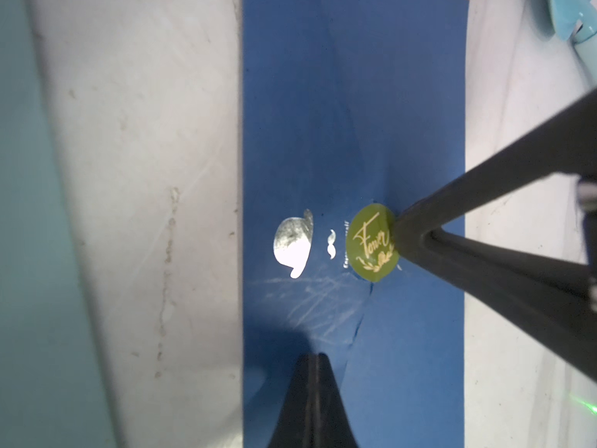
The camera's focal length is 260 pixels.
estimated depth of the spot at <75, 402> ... 8 cm
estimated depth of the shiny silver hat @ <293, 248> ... 10 cm
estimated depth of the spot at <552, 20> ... 14 cm
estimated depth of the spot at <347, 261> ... 11 cm
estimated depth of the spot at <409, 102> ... 12 cm
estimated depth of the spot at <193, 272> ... 9 cm
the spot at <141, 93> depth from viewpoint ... 8 cm
